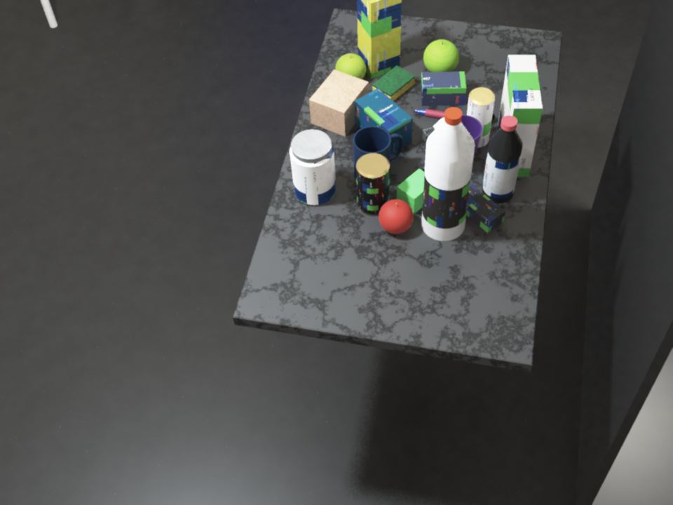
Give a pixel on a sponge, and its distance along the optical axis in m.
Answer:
[395, 82], 2.033 m

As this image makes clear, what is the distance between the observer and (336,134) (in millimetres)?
1978

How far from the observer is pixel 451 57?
202.4 cm

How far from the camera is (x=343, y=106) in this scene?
192.5 cm

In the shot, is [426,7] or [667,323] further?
[426,7]

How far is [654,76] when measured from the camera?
6.215 ft

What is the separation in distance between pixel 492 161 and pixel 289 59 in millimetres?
1506

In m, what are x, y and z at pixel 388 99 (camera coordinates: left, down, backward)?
(-0.112, -0.330, -1.931)

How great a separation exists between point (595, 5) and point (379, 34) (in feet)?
5.064

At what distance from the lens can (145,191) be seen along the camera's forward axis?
108.82 inches

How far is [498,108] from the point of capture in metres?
2.007

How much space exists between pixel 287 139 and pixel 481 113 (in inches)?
44.23

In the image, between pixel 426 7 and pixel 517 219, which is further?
pixel 426 7

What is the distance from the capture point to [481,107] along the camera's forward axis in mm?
1836

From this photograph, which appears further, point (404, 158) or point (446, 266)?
point (404, 158)

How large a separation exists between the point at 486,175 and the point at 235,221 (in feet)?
3.497

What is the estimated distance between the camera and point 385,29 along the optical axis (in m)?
1.984

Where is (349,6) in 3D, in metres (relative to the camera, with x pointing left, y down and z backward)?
(-0.047, -0.899, -3.265)
